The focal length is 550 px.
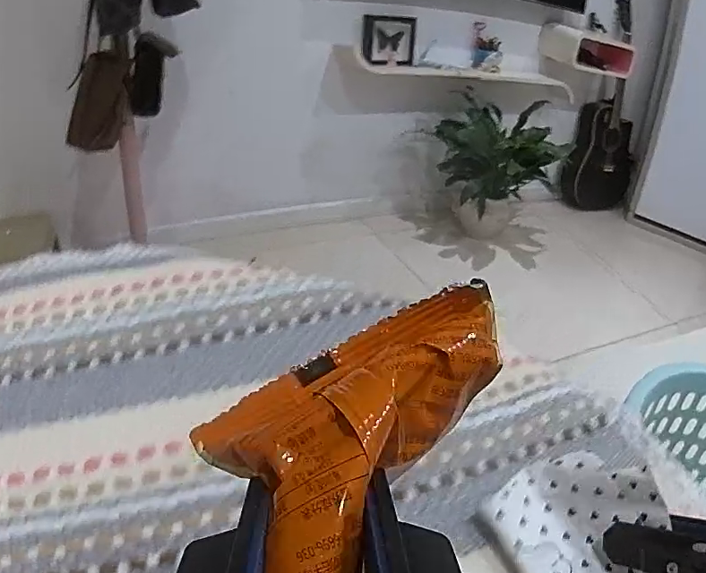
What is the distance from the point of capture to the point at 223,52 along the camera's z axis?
152.7 cm

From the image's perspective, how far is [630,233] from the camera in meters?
2.262

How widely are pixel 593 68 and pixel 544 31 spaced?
0.240 m

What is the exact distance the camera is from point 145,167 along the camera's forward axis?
161.8 cm

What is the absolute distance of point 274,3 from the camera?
59.38 inches

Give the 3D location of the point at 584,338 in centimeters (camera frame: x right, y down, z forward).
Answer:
(70.7, 14.4, 157.4)

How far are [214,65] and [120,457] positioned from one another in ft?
5.057

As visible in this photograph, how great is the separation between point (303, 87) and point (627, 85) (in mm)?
1575

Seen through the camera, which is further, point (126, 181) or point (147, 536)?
point (126, 181)

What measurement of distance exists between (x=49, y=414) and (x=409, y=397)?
21.0 centimetres

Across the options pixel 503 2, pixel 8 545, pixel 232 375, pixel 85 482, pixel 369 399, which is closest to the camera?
pixel 369 399

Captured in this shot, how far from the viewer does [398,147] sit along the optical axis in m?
1.965

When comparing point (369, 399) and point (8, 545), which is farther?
point (8, 545)

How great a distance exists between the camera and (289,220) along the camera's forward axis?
192.4 centimetres

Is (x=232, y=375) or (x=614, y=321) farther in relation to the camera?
(x=614, y=321)

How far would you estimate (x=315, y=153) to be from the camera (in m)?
1.848

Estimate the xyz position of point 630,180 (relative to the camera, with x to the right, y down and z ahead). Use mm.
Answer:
(1345, -547, 2417)

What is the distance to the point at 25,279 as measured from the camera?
323mm

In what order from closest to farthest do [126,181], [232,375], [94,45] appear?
[232,375] < [94,45] < [126,181]

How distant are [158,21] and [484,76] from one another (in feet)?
3.557

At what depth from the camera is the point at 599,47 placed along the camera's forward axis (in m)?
1.948

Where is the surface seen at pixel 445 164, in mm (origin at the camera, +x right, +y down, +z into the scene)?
(322, -428, 1873)

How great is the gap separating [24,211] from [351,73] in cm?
113.4
